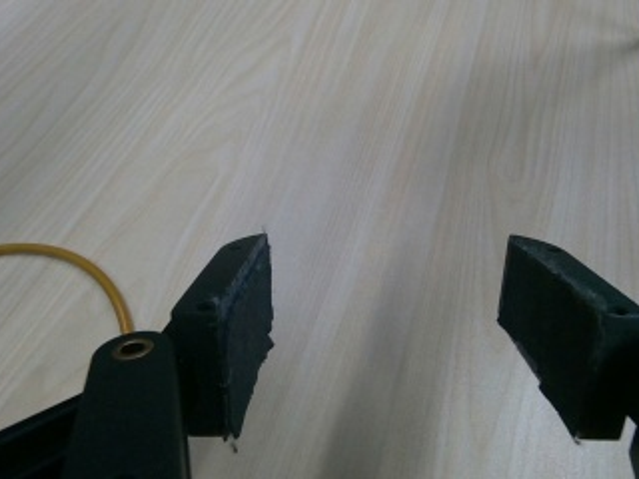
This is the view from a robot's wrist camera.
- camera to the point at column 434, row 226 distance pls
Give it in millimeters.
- 216 mm
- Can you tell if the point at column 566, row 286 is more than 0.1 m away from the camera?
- nope
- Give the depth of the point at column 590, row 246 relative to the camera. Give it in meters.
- 0.200 m
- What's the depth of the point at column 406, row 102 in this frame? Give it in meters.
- 0.265 m
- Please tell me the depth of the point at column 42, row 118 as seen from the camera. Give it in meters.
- 0.289 m
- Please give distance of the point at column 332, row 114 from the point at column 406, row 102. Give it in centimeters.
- 4.6 cm
